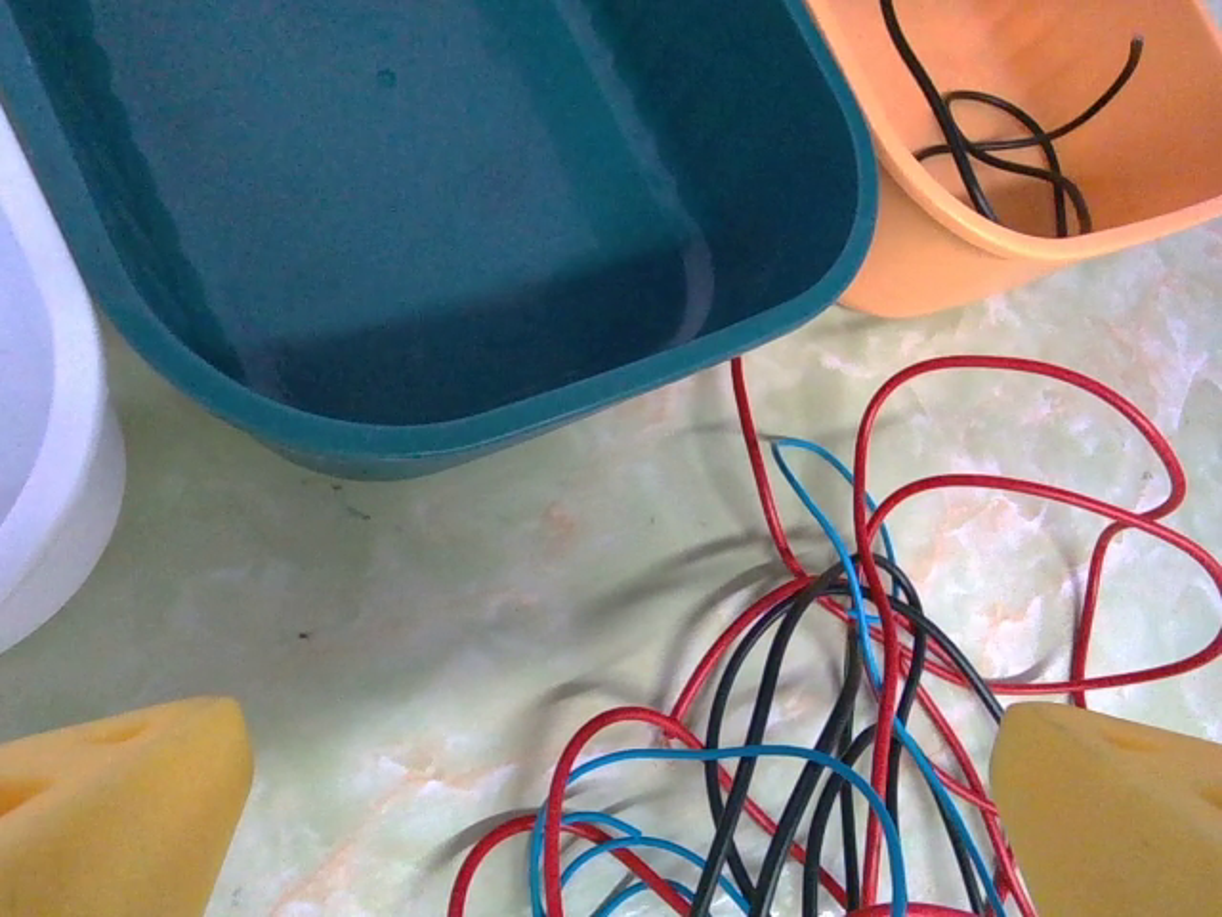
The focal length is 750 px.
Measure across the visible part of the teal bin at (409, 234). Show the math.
Actual span ≈ 15.2 cm
Edges: (67, 238), (869, 238)
Span in pixels = 869 - 67 = 802 px
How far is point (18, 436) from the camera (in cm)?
15.8
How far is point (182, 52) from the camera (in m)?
0.193
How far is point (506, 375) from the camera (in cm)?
19.8
